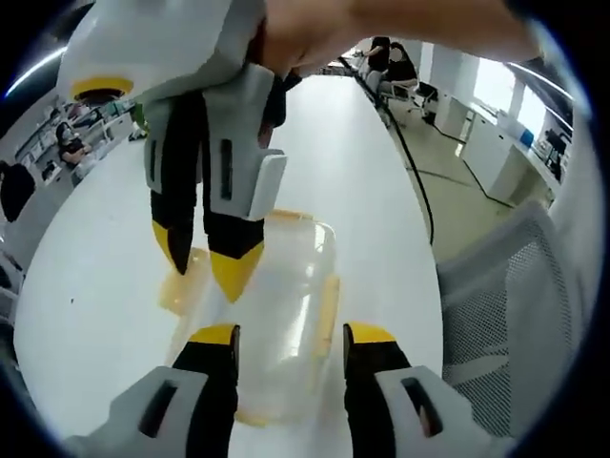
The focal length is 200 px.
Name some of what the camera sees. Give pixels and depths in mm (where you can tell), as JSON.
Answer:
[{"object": "yellow latch", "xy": [327, 300]}, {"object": "white counter", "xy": [86, 315]}, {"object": "container", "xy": [276, 315], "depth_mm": 200}]

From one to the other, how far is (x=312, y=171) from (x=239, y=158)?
300 mm

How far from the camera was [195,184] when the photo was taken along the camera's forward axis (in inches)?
4.48

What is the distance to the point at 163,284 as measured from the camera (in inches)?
8.57

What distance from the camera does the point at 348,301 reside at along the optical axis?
208mm

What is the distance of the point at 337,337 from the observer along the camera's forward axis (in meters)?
0.18

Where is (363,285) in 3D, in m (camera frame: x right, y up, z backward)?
(0.071, -0.062, -0.219)

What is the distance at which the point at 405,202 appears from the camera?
305 millimetres

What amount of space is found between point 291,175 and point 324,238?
14.9 cm

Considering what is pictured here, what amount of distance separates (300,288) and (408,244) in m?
0.16

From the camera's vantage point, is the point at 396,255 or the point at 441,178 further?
the point at 441,178

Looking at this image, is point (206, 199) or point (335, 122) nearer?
point (206, 199)

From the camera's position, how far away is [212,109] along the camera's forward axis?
6.4 cm

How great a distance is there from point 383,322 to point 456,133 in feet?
11.78

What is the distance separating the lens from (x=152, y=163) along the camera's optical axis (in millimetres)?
92

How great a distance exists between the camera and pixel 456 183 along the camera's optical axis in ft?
5.43

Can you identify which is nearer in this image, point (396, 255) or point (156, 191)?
point (156, 191)

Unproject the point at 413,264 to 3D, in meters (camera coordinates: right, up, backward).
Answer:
(0.146, -0.043, -0.232)
